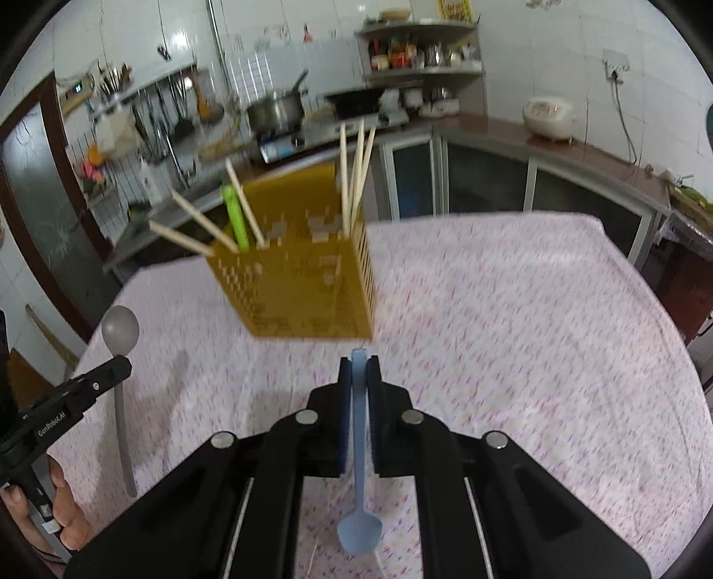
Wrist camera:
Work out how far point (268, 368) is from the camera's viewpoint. 28.8 centimetres
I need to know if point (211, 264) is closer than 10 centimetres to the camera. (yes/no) no
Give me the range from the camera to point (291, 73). 113.1 centimetres
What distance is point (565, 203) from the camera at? 78.1 centimetres
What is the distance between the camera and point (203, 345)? 32.6 centimetres
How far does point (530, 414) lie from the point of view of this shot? 19.7 centimetres
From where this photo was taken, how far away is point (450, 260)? 36.7 centimetres
